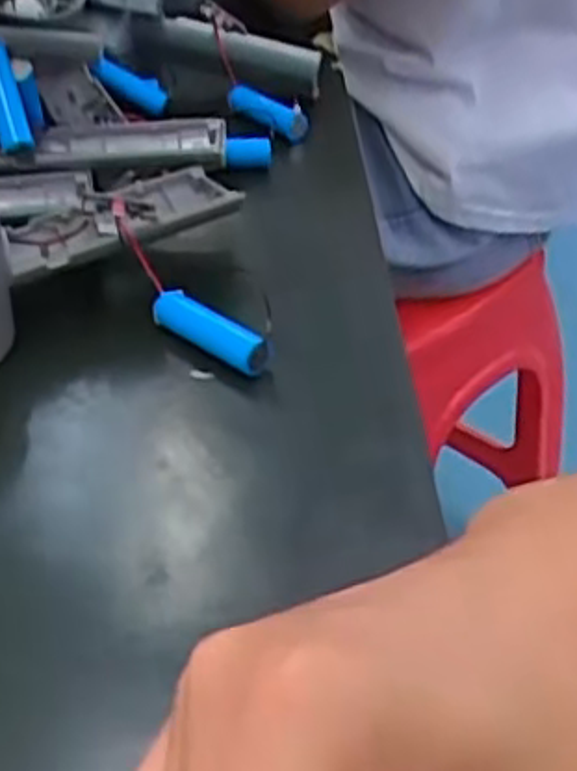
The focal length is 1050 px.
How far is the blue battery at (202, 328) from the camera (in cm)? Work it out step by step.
Opposite edges: (154, 300), (266, 364)
Actual span ≈ 4.7 cm
Span in the image = √((266 − 154)² + (364 − 300)²) = 129 px
Distance = focal length × actual span ÷ span in the image = 1050 × 4.7 ÷ 129 = 38.3 cm
